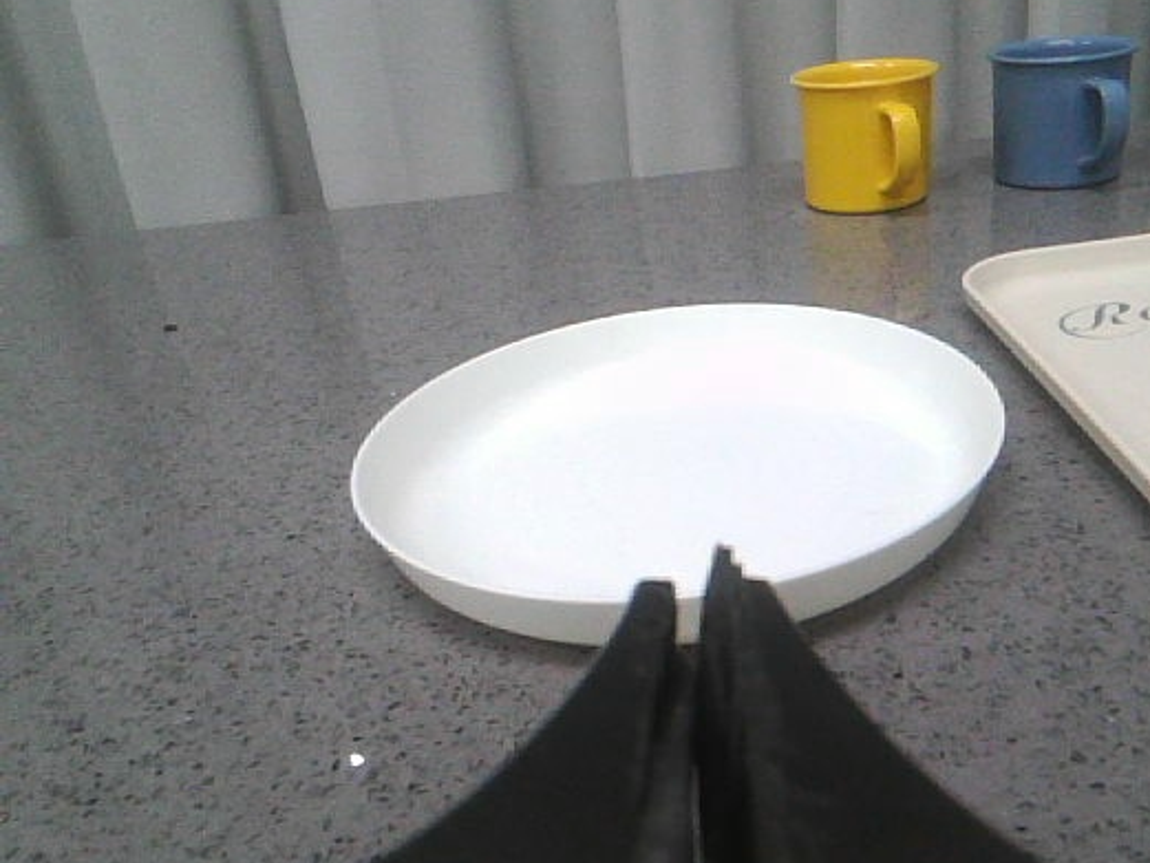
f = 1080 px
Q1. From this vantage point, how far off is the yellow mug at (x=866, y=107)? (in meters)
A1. roughly 0.544 meters

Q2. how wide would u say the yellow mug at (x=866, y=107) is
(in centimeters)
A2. roughly 6.7 centimeters

